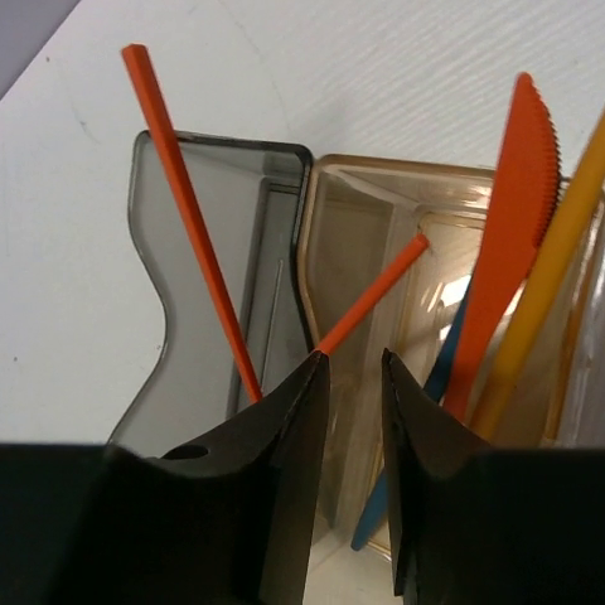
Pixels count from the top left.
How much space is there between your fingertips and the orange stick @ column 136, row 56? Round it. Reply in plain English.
The distance separating the orange stick @ column 136, row 56 from the fingertips is 12 cm.
